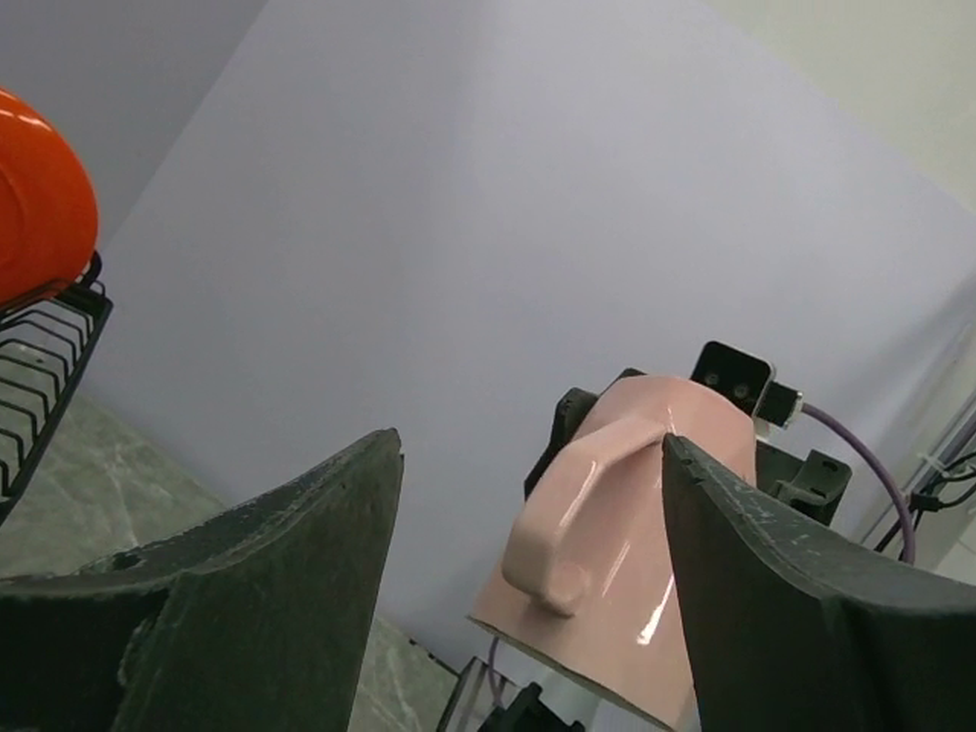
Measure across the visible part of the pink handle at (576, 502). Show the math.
Actual size: about 6.0 cm
Edges: (531, 594), (618, 420)
Apparent size = sqrt((618 - 531)^2 + (594 - 420)^2) = 195 px
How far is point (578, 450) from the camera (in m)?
0.190
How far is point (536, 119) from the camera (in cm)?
82.8
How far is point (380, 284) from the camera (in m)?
0.843
